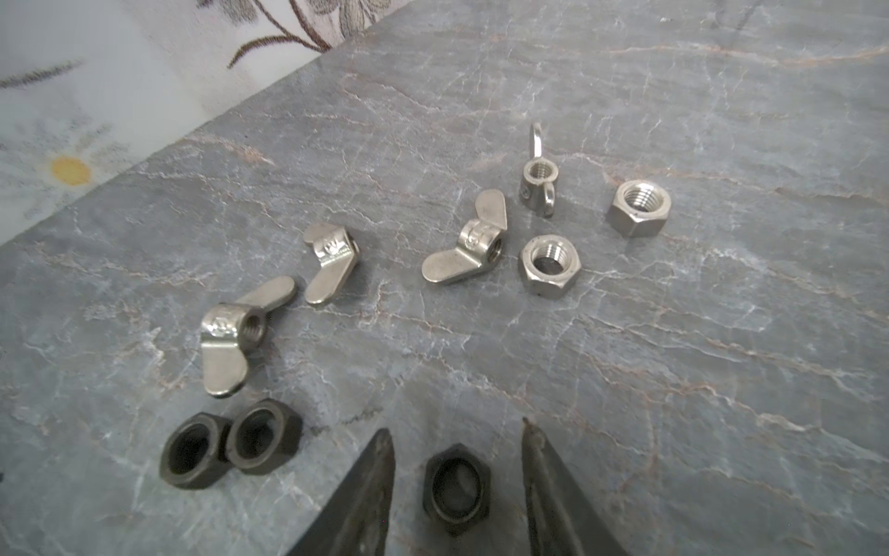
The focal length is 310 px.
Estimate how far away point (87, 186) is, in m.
0.243
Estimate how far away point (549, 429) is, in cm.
11.2
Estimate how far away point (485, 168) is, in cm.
18.5
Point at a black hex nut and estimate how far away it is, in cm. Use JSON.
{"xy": [196, 464], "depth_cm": 11.6}
